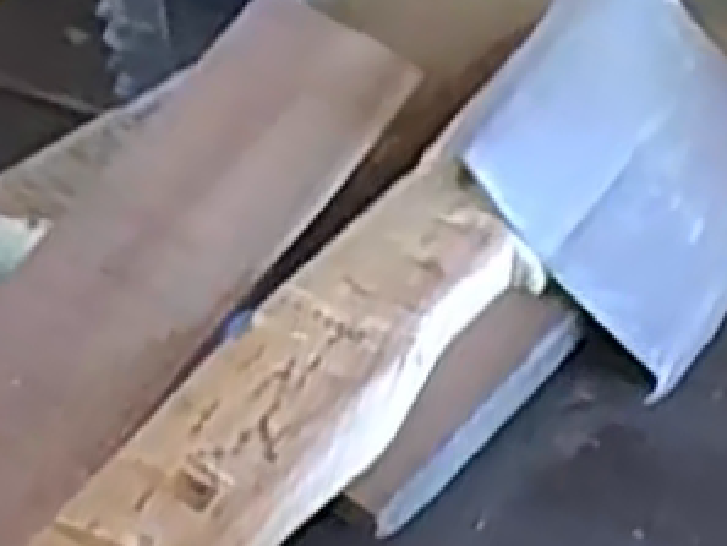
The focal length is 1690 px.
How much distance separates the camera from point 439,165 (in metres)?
0.39

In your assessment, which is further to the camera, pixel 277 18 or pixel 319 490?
pixel 277 18

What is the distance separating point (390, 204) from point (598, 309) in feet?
0.17

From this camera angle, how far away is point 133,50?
1.403 ft

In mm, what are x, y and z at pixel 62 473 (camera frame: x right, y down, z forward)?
(-62, 42, 358)

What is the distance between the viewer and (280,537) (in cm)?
35.6

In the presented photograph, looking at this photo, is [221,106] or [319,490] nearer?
[319,490]

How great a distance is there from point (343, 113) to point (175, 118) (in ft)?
0.13

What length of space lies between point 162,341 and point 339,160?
6.0cm

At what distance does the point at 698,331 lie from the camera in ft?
1.30

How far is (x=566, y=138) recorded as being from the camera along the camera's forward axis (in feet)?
1.28

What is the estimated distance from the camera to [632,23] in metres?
0.41

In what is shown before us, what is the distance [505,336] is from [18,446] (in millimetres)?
108

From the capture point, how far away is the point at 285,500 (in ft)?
1.16

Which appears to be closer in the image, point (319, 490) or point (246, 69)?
point (319, 490)

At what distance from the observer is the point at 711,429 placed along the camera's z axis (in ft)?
1.27

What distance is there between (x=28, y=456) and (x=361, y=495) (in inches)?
2.73

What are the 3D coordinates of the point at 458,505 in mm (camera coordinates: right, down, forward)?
(21, 52, 373)

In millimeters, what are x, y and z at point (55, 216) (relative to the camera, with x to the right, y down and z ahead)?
(-68, -12, 391)

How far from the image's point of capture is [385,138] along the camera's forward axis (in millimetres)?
398

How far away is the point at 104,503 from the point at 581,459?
0.11m
